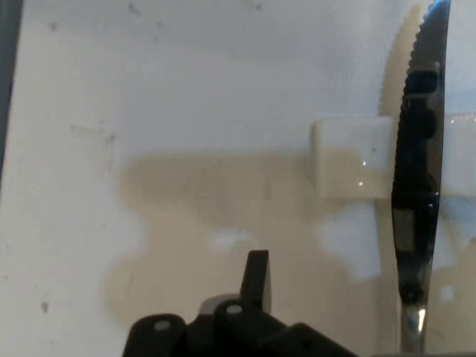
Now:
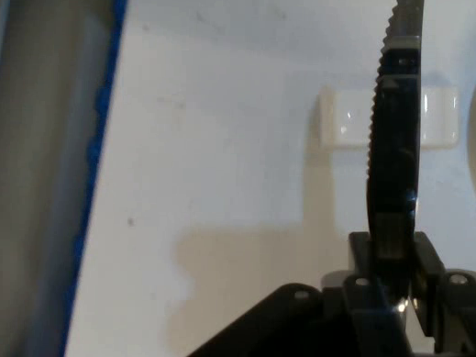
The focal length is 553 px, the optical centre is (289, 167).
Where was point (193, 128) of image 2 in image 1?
[130, 171]
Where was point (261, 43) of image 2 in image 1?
[226, 47]
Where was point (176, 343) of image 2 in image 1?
out of view
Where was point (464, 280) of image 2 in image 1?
on the gripper
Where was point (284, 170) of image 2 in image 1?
[266, 230]
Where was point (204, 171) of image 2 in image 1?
[150, 233]
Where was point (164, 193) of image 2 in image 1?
[93, 265]
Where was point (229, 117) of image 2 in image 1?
[183, 155]
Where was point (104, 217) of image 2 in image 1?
[7, 300]
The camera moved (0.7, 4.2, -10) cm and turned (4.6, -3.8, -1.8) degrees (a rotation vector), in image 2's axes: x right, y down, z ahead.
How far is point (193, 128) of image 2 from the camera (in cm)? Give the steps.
Match in image 1: (130, 171)
Lens distortion: small
Corrected for the turn = (130, 171) rotated by (-4.6, 3.8, 1.8) degrees = (168, 211)
Shift in y = 211 − 128 = 83 px
Pixels from centre = 211 − 167 = 44 px
Depth = (focal length × move down − pixels from centre × move ahead) / shift = (553 × 4.2 − 44 × (-10)) / 83 = (2322.6 − (-440)) / 83 = 2762.6 / 83 = 33.3 cm
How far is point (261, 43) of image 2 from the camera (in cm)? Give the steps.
Match in image 1: (226, 47)
Lens distortion: small
Corrected for the turn = (226, 47) rotated by (-4.6, 3.8, 1.8) degrees = (267, 92)
Shift in y = 92 − 43 = 49 px
Pixels from centre = 92 − 167 = -75 px
Depth = (focal length × move down − pixels from centre × move ahead) / shift = (553 × 4.2 − (-75) × (-10)) / 49 = (2322.6 − 750) / 49 = 1572.6 / 49 = 32.1 cm
